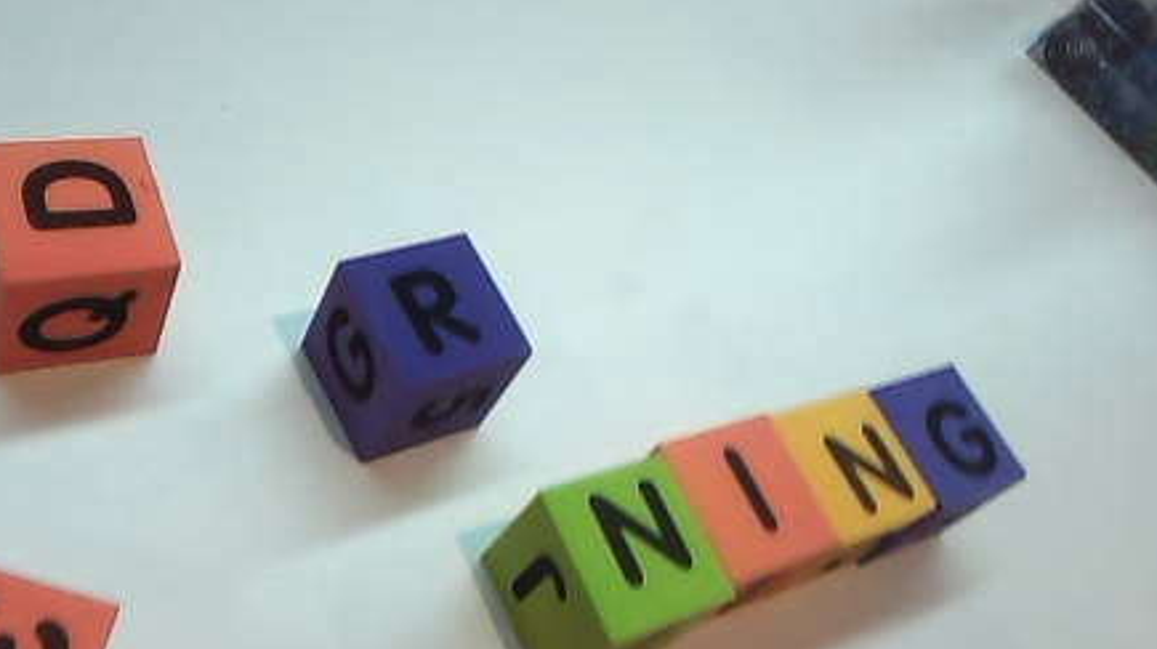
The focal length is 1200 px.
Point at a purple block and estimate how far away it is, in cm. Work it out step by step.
Location: (934, 413)
Endpoints: (888, 386), (946, 523)
Size in the image = √((946 − 888)² + (523 − 386)²) = 149 px
Actual size ≈ 5.4 cm
Depth = focal length × actual size / size in the image = 1200 × 5.4 / 149 = 43.5 cm
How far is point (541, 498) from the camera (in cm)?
36.8
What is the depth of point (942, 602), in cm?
47.3
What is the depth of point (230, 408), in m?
0.400
